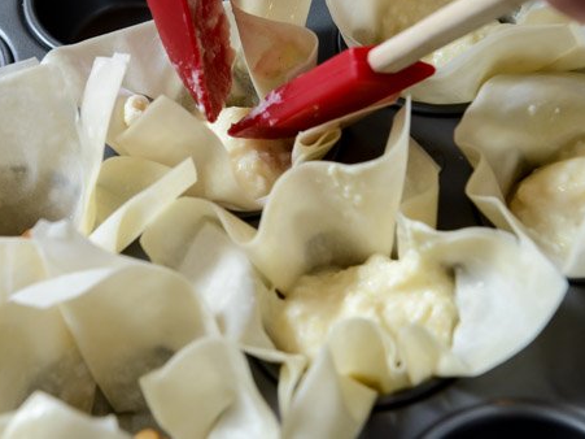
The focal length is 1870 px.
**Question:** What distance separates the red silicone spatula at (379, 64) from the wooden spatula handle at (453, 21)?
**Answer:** about 3.3 cm

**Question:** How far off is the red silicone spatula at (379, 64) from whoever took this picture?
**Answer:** about 40.6 cm

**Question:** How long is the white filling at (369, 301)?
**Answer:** about 4.1 cm

